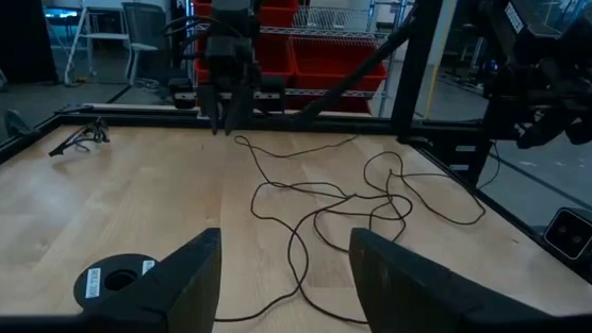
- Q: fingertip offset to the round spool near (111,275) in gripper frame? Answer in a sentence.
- Your fingertips get to the round spool near (111,275) if you move the hand 5.1 inches left, 4.4 inches down and 5.6 inches forward.
